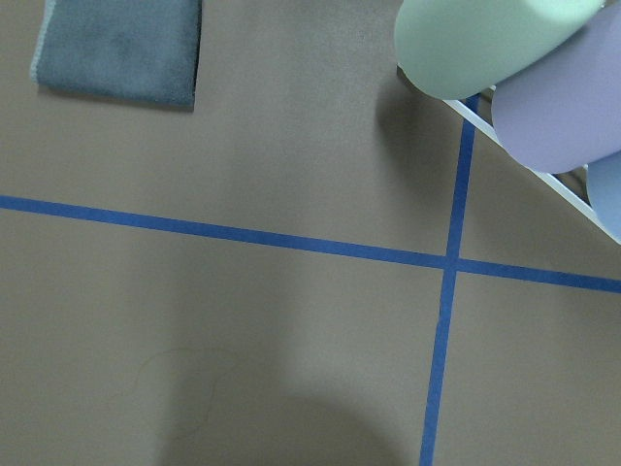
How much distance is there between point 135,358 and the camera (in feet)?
1.140

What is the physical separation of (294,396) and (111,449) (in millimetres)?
147

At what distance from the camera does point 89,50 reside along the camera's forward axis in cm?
34.4

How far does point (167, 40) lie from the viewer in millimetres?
343

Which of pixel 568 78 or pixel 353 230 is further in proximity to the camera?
pixel 353 230

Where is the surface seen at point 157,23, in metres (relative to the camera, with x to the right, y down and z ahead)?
(-0.118, -0.159, 0.344)

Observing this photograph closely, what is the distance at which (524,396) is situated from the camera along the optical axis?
1.125 ft

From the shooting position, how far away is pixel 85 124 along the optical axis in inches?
13.91

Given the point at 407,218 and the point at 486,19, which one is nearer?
the point at 486,19

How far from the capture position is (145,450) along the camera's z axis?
0.345 m

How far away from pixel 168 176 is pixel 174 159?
1.4cm

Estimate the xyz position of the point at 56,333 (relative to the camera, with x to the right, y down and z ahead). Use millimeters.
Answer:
(-198, 79, 349)

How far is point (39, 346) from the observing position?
0.349 meters

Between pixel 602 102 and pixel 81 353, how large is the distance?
14.99 inches

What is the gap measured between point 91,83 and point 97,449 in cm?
28.2

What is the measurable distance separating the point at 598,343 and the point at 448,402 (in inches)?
4.86

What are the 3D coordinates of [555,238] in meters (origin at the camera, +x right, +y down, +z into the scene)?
(0.188, 0.005, 0.346)

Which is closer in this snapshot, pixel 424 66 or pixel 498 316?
pixel 424 66

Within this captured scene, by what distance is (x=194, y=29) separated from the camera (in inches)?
13.46

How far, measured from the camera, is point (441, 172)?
1.143 ft

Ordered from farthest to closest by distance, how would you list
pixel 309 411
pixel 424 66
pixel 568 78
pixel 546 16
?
1. pixel 309 411
2. pixel 424 66
3. pixel 568 78
4. pixel 546 16

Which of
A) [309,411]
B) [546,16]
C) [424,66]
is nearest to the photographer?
[546,16]

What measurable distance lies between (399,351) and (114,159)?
26.7 centimetres
